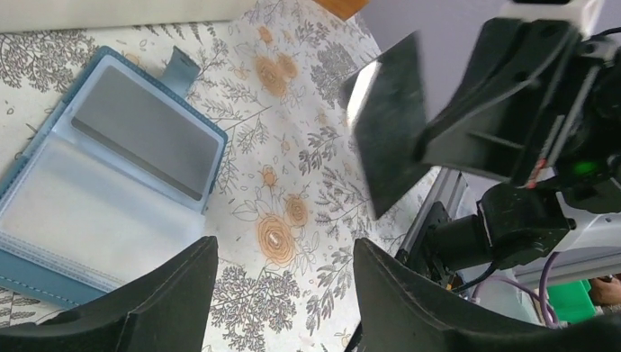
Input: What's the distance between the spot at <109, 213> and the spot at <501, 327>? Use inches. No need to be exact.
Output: 7
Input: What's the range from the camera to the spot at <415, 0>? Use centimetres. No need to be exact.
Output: 69
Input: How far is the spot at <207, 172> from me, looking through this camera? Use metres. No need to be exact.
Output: 0.26
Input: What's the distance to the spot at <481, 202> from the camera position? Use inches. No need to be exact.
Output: 19
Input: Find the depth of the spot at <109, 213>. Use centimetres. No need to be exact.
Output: 20
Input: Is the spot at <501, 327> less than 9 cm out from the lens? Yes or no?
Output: Yes.
